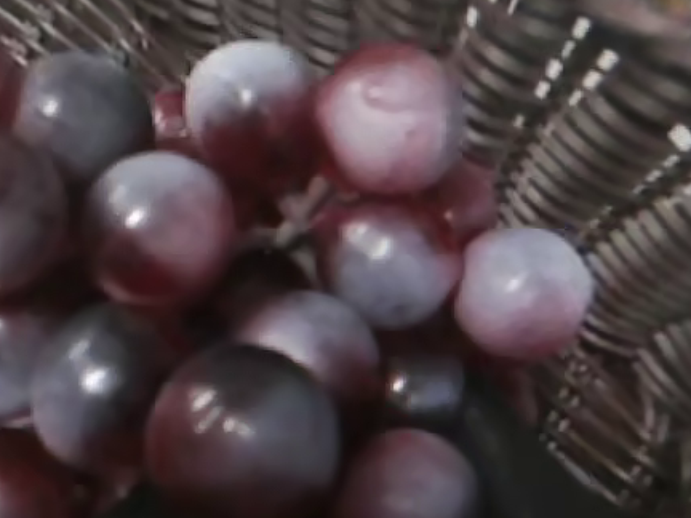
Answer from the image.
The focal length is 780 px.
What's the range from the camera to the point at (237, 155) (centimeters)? 10.7
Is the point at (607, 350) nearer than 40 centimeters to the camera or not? yes
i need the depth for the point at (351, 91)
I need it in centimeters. 10.4
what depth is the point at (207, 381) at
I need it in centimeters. 7.9
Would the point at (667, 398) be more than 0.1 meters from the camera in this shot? yes
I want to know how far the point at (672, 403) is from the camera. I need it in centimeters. 17.6
